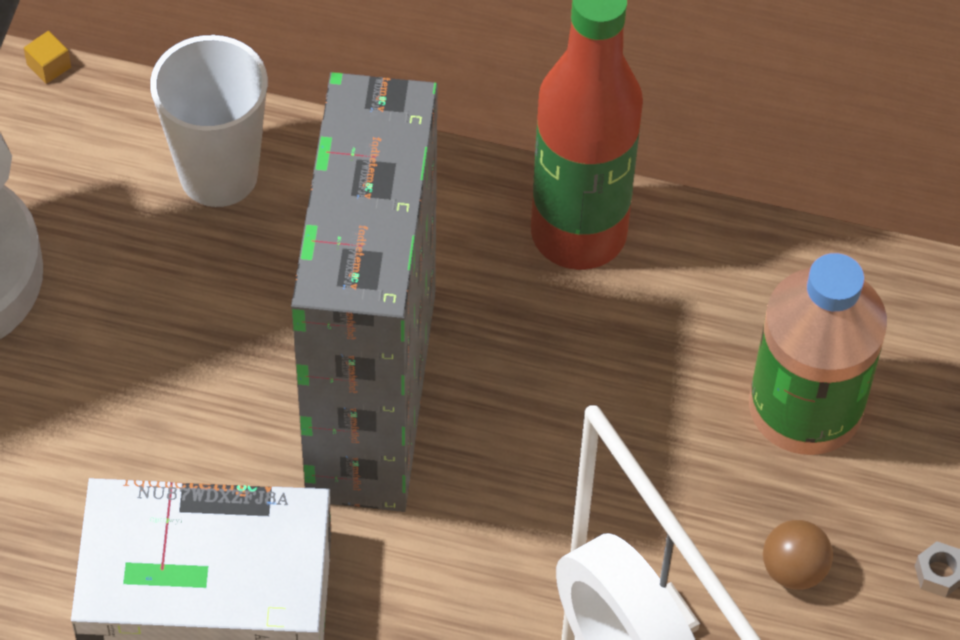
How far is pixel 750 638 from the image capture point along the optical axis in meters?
1.285

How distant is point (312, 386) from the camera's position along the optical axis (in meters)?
1.541

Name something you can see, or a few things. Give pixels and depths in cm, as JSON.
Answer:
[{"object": "cup", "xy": [212, 98], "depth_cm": 175.1}, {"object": "cube", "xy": [47, 57], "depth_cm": 179.5}]

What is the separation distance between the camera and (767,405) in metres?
1.660

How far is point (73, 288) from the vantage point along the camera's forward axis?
1.731m

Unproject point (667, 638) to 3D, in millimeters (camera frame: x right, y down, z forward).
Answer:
(89, 152, 1361)

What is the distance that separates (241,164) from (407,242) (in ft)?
0.860

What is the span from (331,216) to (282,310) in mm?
235

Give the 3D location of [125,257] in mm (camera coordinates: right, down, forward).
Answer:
(-217, -38, 1744)

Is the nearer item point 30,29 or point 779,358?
point 779,358

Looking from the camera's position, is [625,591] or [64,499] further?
[64,499]

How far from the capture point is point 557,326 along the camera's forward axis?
5.657 ft

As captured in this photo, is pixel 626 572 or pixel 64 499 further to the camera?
pixel 64 499

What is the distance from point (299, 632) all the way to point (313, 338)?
174mm

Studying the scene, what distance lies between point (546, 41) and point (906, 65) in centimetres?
26.2

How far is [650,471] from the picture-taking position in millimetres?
1674

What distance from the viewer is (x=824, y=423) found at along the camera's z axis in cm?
165.0

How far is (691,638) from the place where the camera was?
1.364 metres
